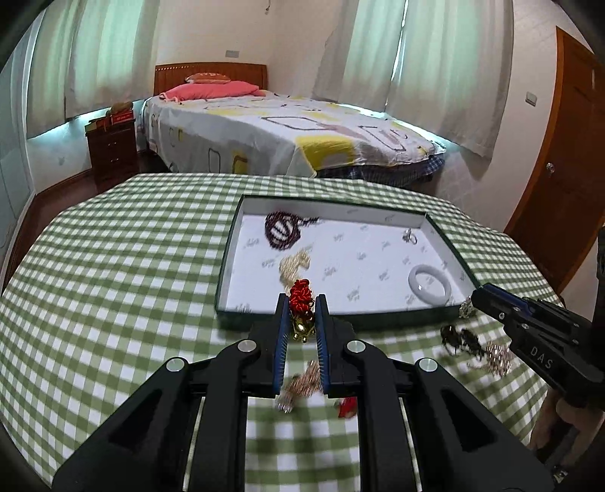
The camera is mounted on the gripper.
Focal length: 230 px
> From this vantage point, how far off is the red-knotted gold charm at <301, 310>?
11.6 cm
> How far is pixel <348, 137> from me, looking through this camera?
66.1 cm
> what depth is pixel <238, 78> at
208.0 cm
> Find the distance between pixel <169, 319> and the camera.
19.9 cm
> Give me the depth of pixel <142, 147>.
171.3 cm
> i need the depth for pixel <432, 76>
115.3 cm
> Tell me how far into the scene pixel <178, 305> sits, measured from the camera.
21.5 cm
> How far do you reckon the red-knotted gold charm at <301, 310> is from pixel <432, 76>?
186.1 cm
